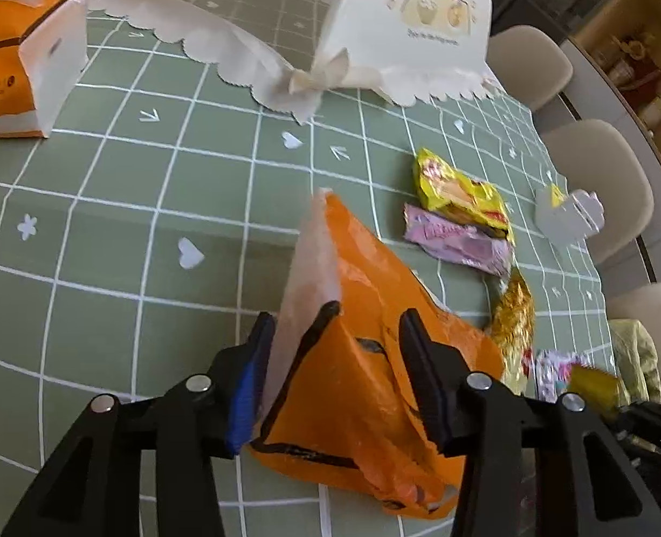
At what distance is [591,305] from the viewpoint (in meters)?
0.327

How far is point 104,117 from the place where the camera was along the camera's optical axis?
162 mm

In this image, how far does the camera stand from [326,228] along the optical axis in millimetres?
124

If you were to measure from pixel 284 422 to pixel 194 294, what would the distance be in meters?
0.082

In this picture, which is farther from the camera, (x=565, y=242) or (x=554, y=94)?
(x=554, y=94)

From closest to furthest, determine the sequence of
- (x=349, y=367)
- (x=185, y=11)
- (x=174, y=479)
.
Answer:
(x=174, y=479), (x=349, y=367), (x=185, y=11)

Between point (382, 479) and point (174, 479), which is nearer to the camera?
point (174, 479)

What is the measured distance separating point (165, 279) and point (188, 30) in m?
0.211

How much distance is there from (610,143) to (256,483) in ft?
3.552

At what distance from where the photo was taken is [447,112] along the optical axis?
33.1 cm

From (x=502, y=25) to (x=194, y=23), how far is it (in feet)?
5.240

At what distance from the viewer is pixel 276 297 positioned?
17.2 cm

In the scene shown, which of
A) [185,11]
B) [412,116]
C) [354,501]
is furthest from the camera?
[412,116]

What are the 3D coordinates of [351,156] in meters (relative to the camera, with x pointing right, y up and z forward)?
(0.015, 0.083, 0.235)

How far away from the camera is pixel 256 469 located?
5.33 inches

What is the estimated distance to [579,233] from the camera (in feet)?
0.977

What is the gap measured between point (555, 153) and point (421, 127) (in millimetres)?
784

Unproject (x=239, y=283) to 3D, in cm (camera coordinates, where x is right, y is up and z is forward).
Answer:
(-4.7, -0.8, 16.7)

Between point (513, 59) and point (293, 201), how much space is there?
50.18 inches

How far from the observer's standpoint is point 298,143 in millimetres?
216

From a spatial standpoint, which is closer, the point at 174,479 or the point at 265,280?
the point at 174,479

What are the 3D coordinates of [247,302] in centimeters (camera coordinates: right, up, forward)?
(-4.2, -1.8, 16.5)

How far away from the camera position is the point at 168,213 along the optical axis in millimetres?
163
